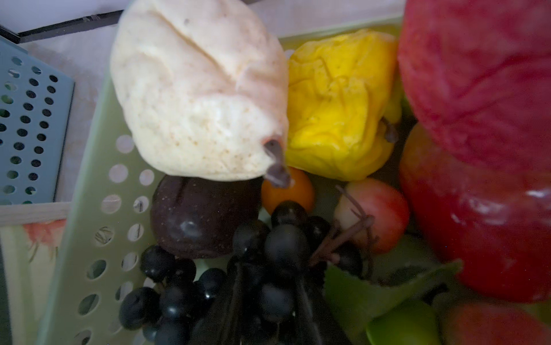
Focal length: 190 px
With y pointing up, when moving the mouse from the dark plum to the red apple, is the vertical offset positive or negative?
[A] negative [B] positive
B
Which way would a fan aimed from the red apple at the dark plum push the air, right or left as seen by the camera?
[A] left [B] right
A
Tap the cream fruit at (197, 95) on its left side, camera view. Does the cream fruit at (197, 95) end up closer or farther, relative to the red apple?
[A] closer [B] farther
A
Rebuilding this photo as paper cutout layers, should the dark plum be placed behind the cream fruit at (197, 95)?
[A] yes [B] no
A
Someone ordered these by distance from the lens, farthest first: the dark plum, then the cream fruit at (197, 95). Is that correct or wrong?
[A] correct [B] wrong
A
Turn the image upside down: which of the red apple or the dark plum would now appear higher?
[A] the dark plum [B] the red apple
A
